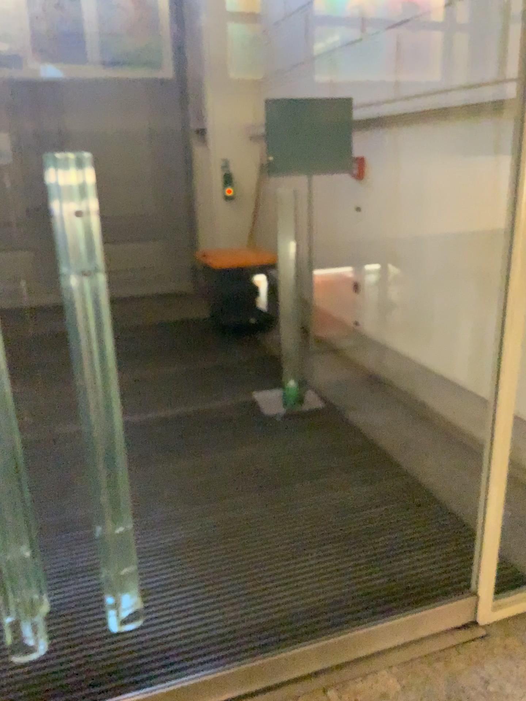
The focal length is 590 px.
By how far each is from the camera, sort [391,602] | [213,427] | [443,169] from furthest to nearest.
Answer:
[213,427] → [443,169] → [391,602]

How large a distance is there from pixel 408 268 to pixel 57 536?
2.47 m

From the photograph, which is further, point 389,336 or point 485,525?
point 389,336

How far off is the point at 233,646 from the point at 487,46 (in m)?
2.75

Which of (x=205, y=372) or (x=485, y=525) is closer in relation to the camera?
(x=485, y=525)

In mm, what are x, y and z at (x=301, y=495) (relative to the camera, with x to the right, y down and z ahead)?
(187, 723, 2797)

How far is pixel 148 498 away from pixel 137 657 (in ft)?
3.05

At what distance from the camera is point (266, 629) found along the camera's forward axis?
201 centimetres

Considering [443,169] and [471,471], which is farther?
[443,169]

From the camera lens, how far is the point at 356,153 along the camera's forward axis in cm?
405

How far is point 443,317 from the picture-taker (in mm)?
3342

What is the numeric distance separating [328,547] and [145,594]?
29.7 inches

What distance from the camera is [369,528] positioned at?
253cm

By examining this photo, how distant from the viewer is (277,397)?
3725mm

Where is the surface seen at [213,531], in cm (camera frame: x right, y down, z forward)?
(-21, 81, 254)

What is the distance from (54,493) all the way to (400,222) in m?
2.50

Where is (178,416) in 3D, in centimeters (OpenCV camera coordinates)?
(-52, 46, 368)

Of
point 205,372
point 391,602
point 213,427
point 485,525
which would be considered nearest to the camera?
point 485,525

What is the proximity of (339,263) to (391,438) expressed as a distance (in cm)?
162

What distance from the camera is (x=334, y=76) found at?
13.7 ft

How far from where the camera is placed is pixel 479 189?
2.92 meters

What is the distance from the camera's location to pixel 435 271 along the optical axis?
336 centimetres

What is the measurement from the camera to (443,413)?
3.44 metres
